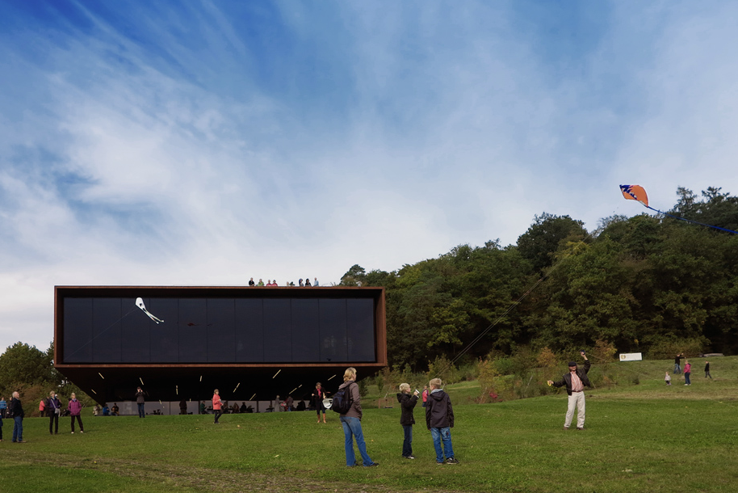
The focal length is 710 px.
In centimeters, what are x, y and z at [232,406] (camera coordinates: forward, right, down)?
(4669, -899, 1054)

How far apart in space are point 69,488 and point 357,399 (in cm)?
469

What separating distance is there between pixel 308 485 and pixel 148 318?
32.5 metres

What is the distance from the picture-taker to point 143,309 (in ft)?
135

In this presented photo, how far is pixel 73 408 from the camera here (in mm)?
22092

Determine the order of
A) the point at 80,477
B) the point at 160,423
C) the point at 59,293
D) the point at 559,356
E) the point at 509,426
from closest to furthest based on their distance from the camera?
1. the point at 80,477
2. the point at 509,426
3. the point at 160,423
4. the point at 59,293
5. the point at 559,356

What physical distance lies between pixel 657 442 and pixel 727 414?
6.77m

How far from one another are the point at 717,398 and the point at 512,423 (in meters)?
11.0

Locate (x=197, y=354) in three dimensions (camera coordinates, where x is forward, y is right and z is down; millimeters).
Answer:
(41075, -9912, 6234)

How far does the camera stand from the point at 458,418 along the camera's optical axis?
21779 millimetres

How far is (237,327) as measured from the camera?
41.7m

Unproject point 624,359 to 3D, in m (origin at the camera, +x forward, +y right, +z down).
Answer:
(55.97, 20.02, 8.84)

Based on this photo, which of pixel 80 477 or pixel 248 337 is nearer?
pixel 80 477

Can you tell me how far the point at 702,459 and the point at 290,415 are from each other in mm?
16757

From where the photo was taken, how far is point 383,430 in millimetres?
19123

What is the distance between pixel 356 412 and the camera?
12000mm

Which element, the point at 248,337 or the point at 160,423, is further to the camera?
the point at 248,337

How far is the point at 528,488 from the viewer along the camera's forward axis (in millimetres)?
10083

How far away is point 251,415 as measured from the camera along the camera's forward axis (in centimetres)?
2691

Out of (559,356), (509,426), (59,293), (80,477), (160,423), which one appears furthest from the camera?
(559,356)

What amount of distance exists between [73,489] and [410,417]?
581 cm

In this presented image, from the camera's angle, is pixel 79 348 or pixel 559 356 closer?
pixel 79 348

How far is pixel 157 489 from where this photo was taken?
422 inches
